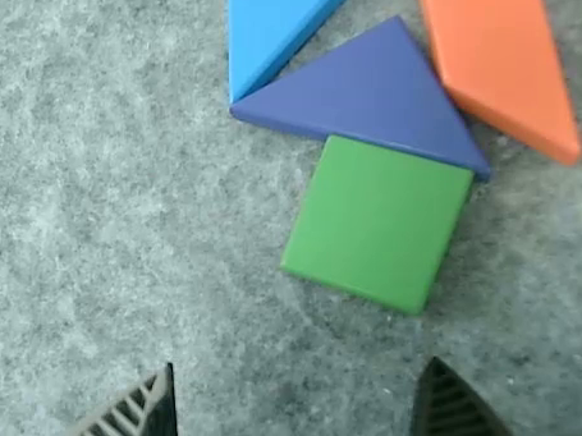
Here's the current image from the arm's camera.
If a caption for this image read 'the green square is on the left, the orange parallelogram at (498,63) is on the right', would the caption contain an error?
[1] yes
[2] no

2

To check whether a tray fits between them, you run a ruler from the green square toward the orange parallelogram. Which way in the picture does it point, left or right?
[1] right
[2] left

1

